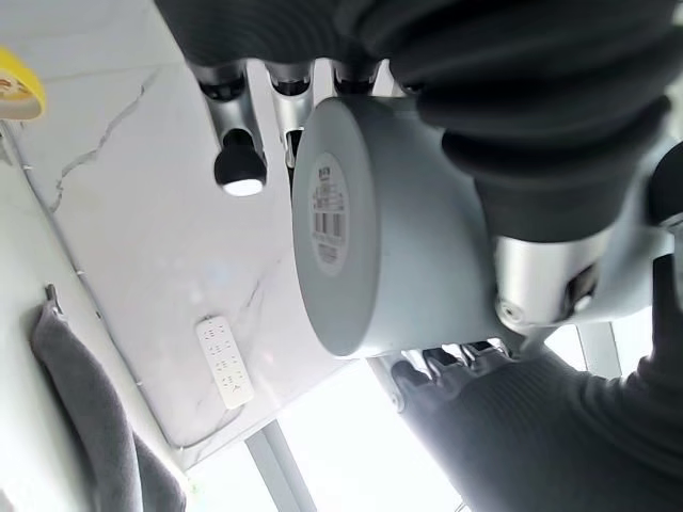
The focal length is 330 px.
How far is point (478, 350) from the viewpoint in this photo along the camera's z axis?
13.9cm

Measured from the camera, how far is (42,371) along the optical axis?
1.041 feet

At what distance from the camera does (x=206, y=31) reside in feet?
0.233

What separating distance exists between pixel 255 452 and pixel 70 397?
1.799 feet

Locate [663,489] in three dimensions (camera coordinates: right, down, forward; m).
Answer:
(0.079, 0.054, 0.081)

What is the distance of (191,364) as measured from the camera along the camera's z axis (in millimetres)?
709

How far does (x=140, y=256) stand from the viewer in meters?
0.681

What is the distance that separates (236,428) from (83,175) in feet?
1.971

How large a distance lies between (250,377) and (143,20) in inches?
32.12

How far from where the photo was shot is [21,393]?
0.265 metres

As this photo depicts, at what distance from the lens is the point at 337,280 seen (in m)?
0.097

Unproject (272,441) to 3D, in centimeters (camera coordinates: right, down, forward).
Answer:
(-18.0, 40.1, 80.6)

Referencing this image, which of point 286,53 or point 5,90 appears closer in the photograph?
point 286,53

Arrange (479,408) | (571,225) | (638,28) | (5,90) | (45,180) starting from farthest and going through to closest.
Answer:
(45,180) > (5,90) > (479,408) > (571,225) > (638,28)

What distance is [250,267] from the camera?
78.6cm

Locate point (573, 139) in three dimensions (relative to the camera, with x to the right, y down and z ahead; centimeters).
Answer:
(3.6, -2.2, 5.4)

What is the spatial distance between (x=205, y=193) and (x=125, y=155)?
0.162 meters

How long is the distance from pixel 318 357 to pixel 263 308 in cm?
19.2

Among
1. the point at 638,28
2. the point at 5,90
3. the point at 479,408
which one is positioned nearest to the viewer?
the point at 638,28

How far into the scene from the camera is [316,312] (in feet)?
0.376

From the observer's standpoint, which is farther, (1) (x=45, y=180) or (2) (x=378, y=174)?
(1) (x=45, y=180)

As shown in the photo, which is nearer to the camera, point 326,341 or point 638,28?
point 638,28

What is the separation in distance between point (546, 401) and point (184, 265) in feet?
2.431
